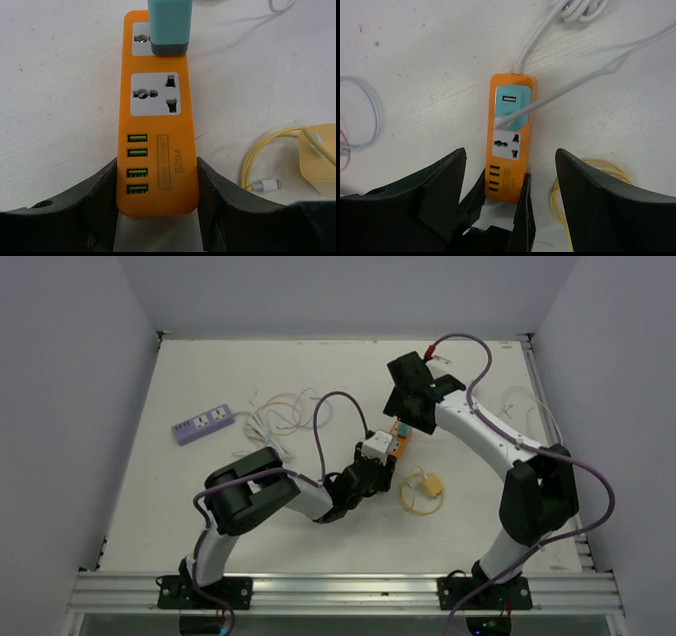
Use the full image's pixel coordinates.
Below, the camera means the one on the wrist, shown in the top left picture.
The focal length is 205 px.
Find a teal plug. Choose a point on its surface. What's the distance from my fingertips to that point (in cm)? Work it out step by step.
Where the fingertips would meet: pixel (160, 161), depth ≈ 14.8 cm
Teal plug: pixel (168, 26), depth ≈ 12.8 cm
Forward = object depth - fingertip depth = 12.8 - 14.8 = -2.0 cm
Right of the fingertips ≈ 0.6 cm
Down from the fingertips ≈ -8.8 cm
Total distance = √(forward² + right² + down²) = √((-2.0)² + 0.6² + (-8.8)²) = 9.0 cm
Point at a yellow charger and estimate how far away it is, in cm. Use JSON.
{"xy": [318, 158], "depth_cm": 14.4}
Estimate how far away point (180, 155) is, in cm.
12.4
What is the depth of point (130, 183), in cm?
11.7
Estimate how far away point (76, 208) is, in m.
0.069
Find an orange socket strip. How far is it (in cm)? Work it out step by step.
Pixel: (157, 105)
Opposite edges: (120, 113), (191, 113)
Size in the image = 191 - 120 = 71 px
Physical size ≈ 4.7 cm
Depth = focal length · physical size / size in the image = 205 · 4.7 / 71 = 13.6 cm
